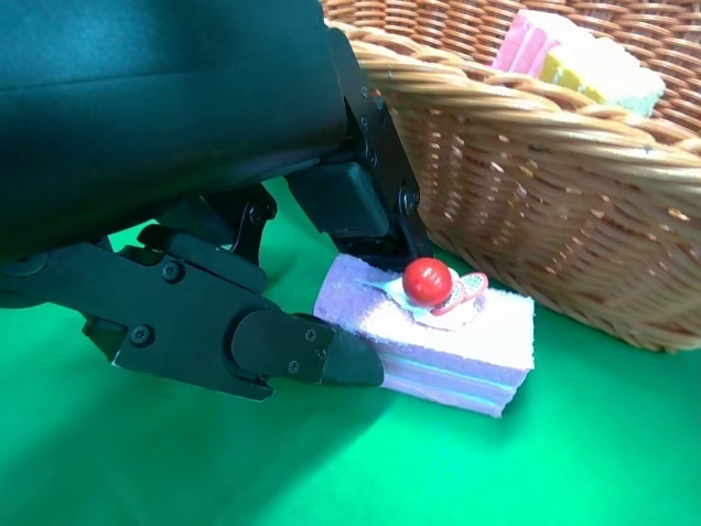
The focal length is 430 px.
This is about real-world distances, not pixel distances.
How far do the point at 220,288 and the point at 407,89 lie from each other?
77 millimetres

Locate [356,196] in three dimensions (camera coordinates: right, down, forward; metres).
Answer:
(0.002, -0.020, 0.133)

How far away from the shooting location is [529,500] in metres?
0.124

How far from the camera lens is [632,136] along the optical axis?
0.324ft

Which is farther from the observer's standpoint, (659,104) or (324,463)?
(659,104)

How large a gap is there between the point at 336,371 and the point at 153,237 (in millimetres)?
62

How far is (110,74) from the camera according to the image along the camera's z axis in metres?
0.062

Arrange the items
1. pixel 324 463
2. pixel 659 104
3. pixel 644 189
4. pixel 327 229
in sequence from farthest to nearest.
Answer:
pixel 659 104
pixel 327 229
pixel 324 463
pixel 644 189

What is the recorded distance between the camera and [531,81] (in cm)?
11.3

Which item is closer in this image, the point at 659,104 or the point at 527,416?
the point at 527,416

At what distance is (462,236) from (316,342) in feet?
0.288

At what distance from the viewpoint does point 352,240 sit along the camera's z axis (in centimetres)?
15.9

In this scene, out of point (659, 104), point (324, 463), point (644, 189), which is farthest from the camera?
point (659, 104)

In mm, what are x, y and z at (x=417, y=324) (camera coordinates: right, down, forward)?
(20, 19, 129)

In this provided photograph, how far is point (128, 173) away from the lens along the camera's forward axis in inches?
2.58

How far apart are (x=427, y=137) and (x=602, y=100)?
0.061 meters

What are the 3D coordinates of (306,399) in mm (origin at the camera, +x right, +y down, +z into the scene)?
(-14, 46, 144)

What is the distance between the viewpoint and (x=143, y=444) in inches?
5.16

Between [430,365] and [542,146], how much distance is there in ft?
0.230

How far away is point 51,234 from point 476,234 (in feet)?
0.467

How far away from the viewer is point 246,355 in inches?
4.01

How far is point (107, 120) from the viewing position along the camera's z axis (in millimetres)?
62

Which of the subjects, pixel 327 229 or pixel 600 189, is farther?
pixel 327 229
